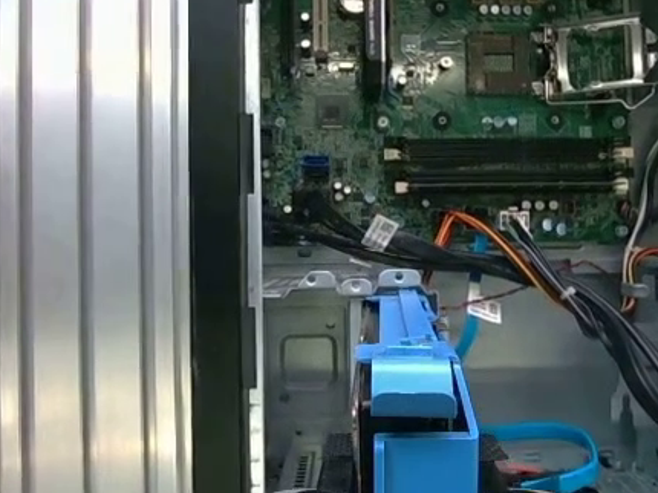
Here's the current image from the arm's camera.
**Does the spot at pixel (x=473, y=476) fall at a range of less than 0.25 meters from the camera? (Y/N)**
Y

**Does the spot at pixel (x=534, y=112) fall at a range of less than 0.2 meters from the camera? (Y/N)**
N

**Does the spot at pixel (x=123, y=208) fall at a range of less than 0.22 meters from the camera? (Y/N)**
N

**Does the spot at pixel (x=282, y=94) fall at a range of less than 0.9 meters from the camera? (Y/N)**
Y

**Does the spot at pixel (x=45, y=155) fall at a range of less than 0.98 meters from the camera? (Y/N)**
Y

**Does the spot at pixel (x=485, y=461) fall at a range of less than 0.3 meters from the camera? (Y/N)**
Y

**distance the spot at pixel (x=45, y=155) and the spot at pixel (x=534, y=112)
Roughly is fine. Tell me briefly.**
Best guess: 0.33 meters.

